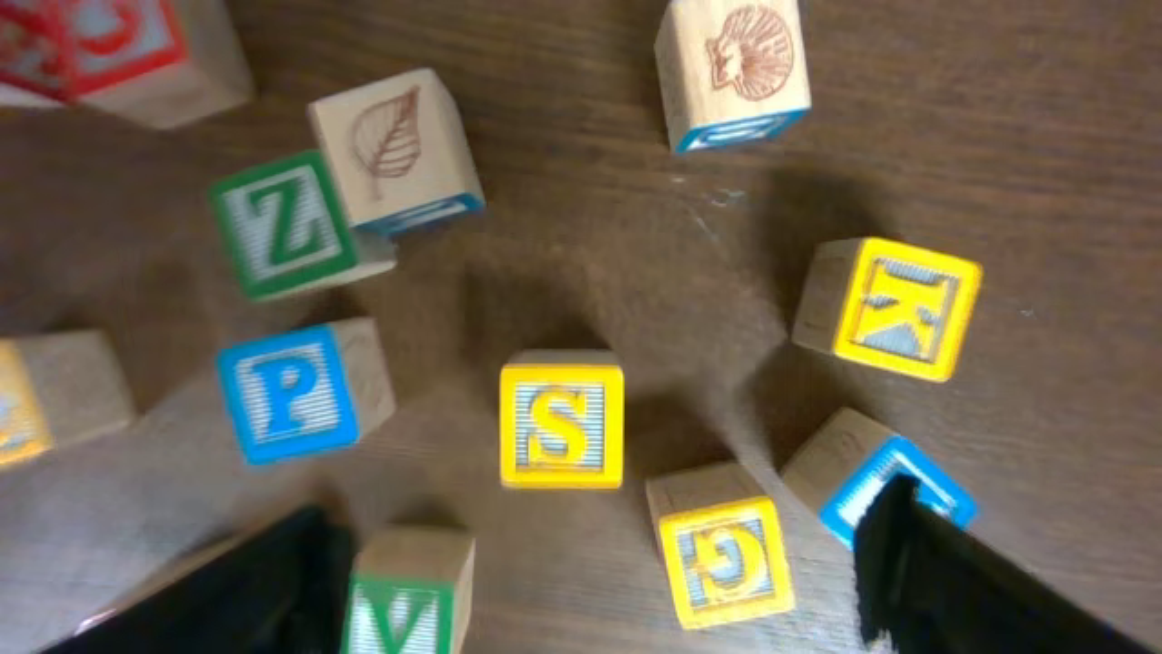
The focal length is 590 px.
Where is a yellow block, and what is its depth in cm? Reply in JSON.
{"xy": [563, 387], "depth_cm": 14.8}
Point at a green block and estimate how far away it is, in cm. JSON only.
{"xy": [296, 251], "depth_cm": 14.8}
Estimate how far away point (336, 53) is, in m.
0.174
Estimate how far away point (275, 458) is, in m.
0.150
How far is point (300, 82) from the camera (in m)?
0.175
